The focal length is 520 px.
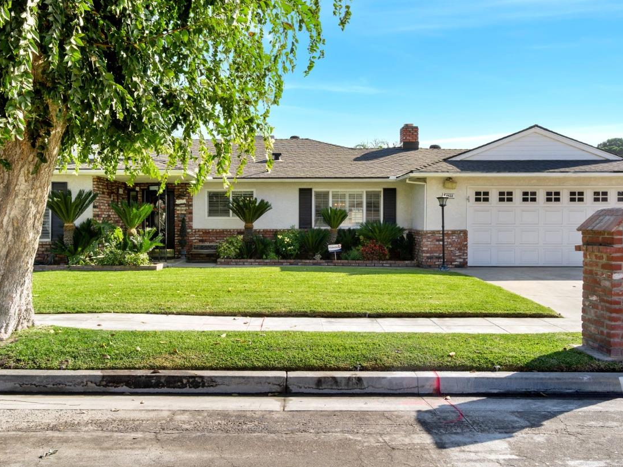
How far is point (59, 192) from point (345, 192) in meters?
9.12

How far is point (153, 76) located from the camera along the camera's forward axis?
613cm

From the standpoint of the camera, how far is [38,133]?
590 cm

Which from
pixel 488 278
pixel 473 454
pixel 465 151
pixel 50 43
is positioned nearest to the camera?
pixel 473 454

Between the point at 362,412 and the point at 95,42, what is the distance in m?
4.80

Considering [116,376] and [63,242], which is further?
[63,242]

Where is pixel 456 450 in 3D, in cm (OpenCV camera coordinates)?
(110, 167, 404)

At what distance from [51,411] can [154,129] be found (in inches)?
129

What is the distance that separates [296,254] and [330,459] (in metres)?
12.9

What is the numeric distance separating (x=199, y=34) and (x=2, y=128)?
2.65m

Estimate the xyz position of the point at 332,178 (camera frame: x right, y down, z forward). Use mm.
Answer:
(666, -1828, 17242)

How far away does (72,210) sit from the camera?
590 inches

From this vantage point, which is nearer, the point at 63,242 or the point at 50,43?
the point at 50,43

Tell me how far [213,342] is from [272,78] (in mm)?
3701

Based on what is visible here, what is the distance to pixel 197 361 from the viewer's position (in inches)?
225

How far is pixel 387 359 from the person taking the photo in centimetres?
588

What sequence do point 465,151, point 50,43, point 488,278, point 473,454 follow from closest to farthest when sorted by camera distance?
point 473,454 < point 50,43 < point 488,278 < point 465,151

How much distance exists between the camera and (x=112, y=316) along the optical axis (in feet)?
26.6

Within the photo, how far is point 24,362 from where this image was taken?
559 cm

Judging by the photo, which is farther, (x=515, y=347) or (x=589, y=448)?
(x=515, y=347)

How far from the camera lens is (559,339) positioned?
6.87 meters

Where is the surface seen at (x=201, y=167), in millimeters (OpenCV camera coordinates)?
(-1525, -911, 7154)

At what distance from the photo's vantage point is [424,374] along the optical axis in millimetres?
5599
